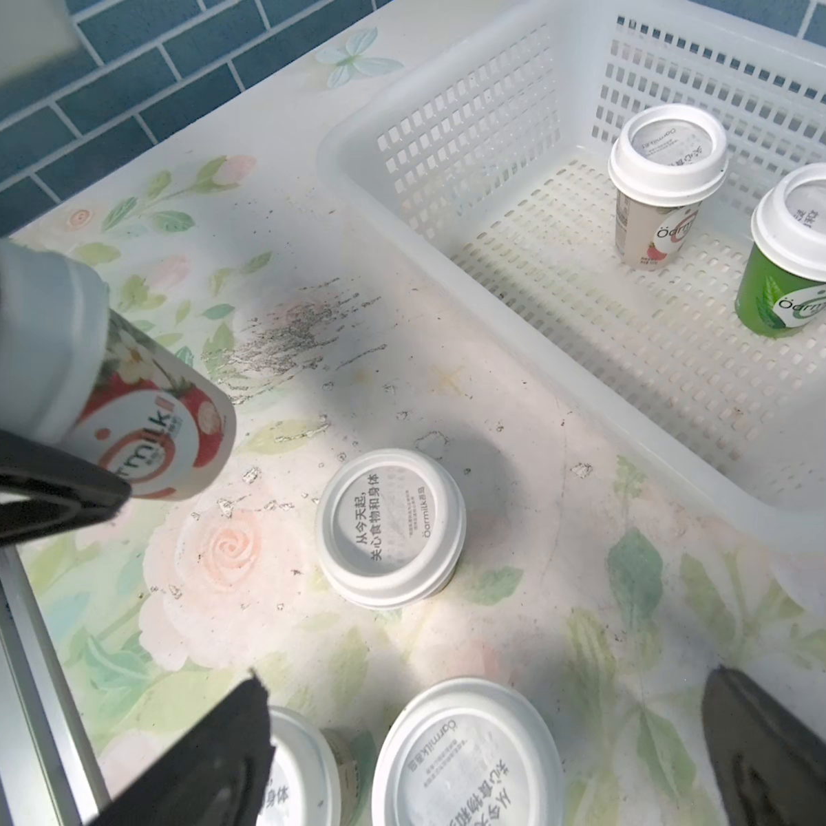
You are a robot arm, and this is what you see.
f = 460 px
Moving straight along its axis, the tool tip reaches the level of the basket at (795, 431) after 8 inches.
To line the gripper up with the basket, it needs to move 8 inches right.
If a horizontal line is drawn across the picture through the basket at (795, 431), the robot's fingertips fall below it.
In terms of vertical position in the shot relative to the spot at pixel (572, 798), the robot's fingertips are further up.
